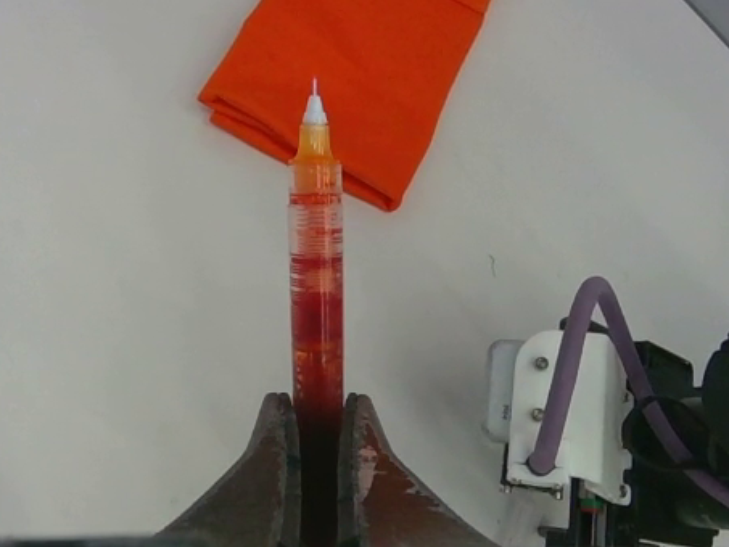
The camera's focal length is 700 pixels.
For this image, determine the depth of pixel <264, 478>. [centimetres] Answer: About 9.5 cm from the camera.
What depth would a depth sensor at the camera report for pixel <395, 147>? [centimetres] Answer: That's 48.7 cm.
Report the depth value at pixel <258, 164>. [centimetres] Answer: Roughly 46.8 cm from the viewpoint.
